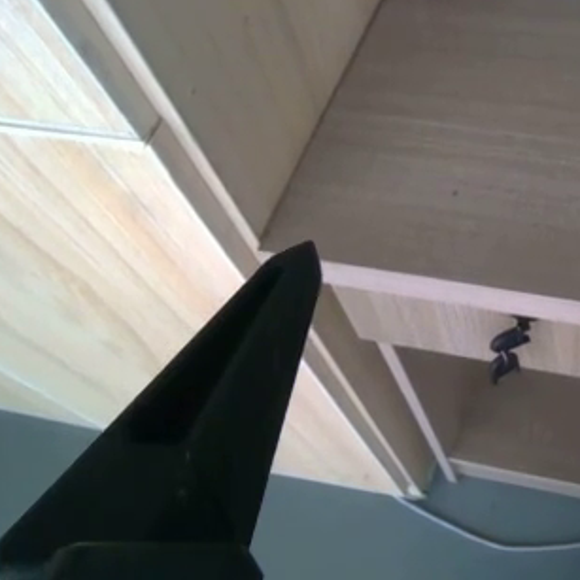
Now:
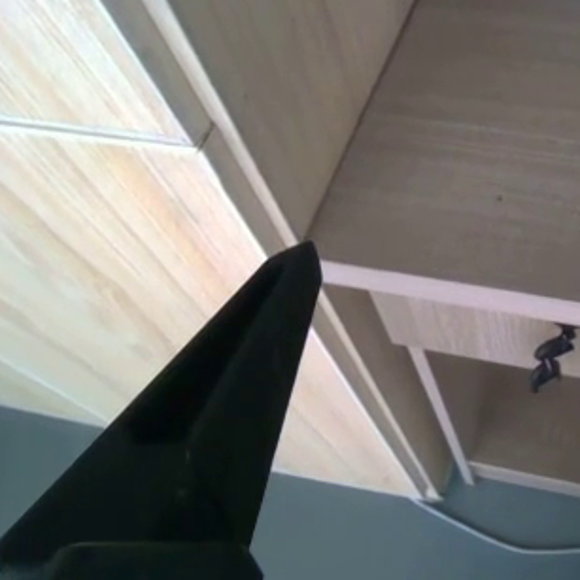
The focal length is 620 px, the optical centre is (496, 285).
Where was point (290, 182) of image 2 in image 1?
[244, 177]
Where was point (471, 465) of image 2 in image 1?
[452, 462]
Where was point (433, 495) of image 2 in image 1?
[415, 493]
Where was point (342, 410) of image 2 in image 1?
[314, 406]
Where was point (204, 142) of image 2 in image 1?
[152, 137]
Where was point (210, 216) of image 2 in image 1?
[164, 210]
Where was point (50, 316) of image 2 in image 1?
[21, 313]
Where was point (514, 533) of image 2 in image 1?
[496, 530]
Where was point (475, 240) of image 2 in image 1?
[429, 234]
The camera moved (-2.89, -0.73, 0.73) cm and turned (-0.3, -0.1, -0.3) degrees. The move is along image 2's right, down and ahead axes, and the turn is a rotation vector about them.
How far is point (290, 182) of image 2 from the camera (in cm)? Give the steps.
Match in image 1: (244, 177)
Lens distortion: small
With the camera's turn undone = (244, 177) rotated by (0.3, 0.1, 0.3) degrees = (246, 172)
Disparity in x = 246 - 290 = -44 px
Pixels from centre = 246 - 496 = -250 px
Depth = (focal length × move right - pixels from centre × move ahead) / disparity = (620 × (-2.89) - (-250) × 0.73) / (-44) = (-1791.8 - (-182.5)) / (-44) = -1609.3 / (-44) = 36.6 cm
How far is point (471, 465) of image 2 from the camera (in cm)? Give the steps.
Match in image 1: (452, 462)
Lens distortion: small
With the camera's turn undone = (452, 462) rotated by (0.3, 0.1, 0.3) degrees = (452, 458)
Disparity in x = 452 - 471 = -19 px
Pixels from centre = 452 - 496 = -44 px
Depth = (focal length × move right - pixels from centre × move ahead) / disparity = (620 × (-2.89) - (-44) × 0.73) / (-19) = (-1791.8 - (-32.12)) / (-19) = -1759.68 / (-19) = 92.6 cm
